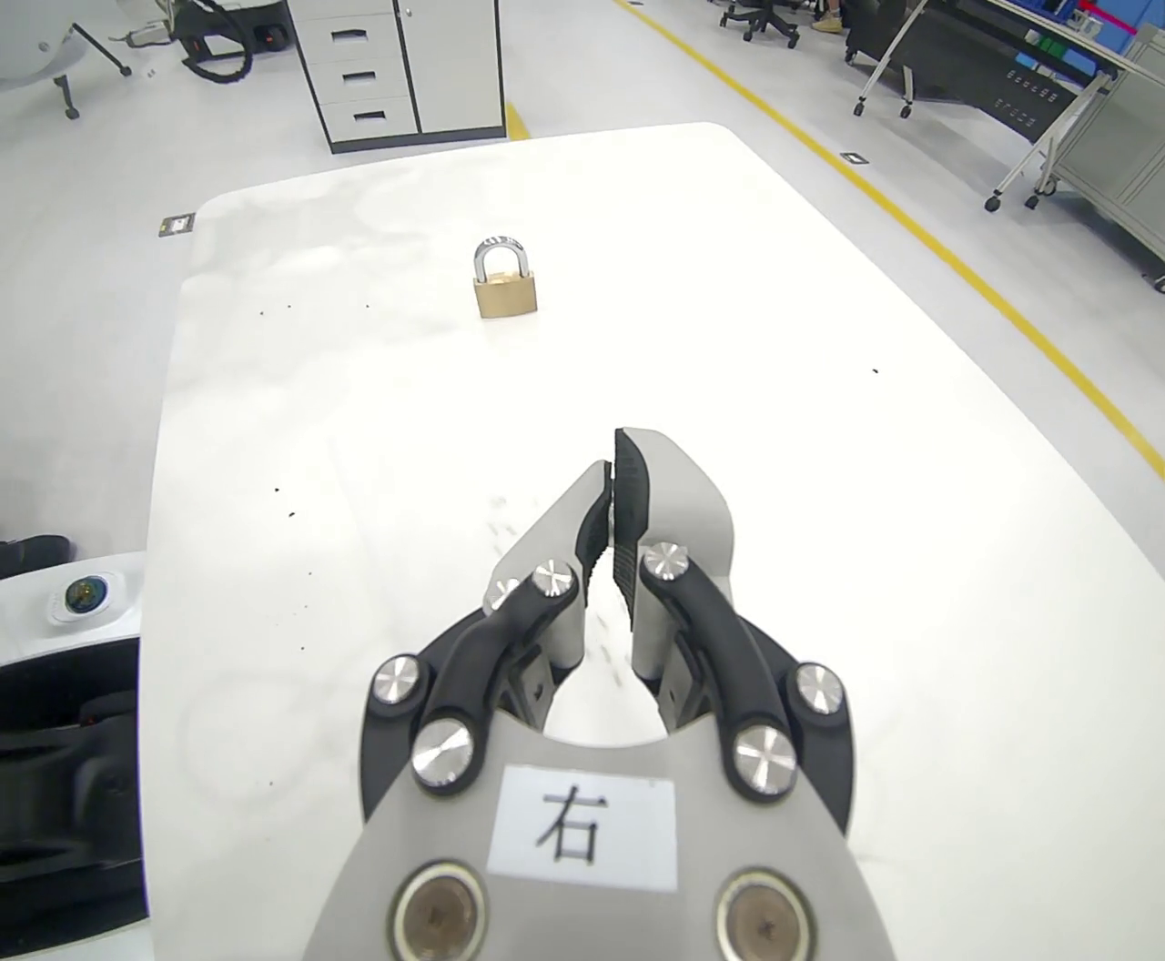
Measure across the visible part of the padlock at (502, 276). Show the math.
Actual size ≈ 4.3 cm
Endpoints: (474, 280), (532, 273)
Size in pixels = √((532 - 474)² + (280 - 273)²) = 58 px
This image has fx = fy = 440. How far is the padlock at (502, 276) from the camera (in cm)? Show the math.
Depth = focal length × actual size / size in pixels = 440 × 4.3 / 58 = 32.6 cm
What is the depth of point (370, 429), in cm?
28.4
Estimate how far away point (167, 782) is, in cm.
18.1
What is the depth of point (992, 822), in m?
0.182
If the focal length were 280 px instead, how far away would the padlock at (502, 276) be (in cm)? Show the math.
Depth = focal length × actual size / size in pixels = 280 × 4.3 / 58 = 20.8 cm
